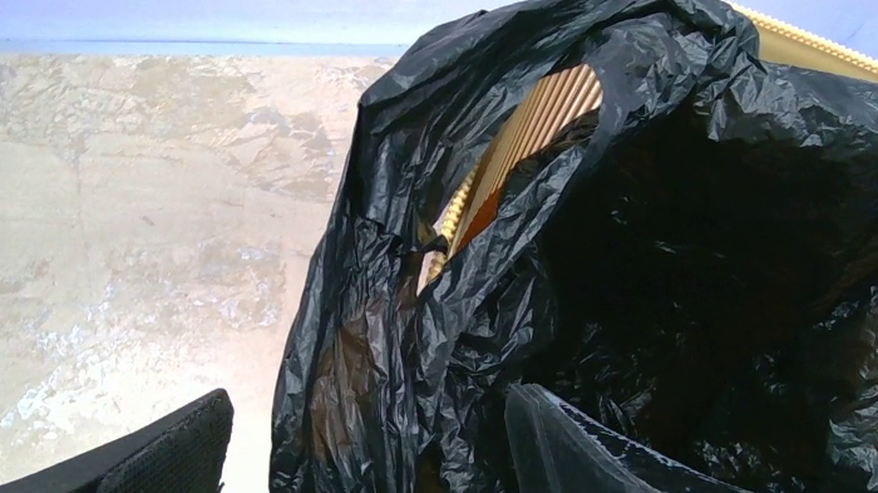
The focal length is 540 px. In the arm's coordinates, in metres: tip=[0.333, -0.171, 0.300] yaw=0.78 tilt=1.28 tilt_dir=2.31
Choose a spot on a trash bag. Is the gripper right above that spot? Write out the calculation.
Trash bag: at (666, 264)
Where the gripper would land: (378, 394)
Error right in the image ≈ 0.164 m
Error up in the image ≈ 0.102 m
Image right, in the arm's axes = (cos(yaw), sin(yaw)) = (cos(0.78), sin(0.78)) = (0.711, 0.703)
Image up, in the arm's axes = (-sin(yaw), cos(yaw)) = (-0.703, 0.711)
Move = error right · image right + error up · image up = 0.164 · (0.711, 0.703) + 0.102 · (-0.703, 0.711) = (0.045, 0.188) m
Target = tip + move = (0.333, -0.171) + (0.045, 0.188) = (0.378, 0.017) m
Distance to move = √(0.045² + 0.188²) = 0.193 m
Lined up (within 0.02 m)? 0.193 ≥ 0.02, so no
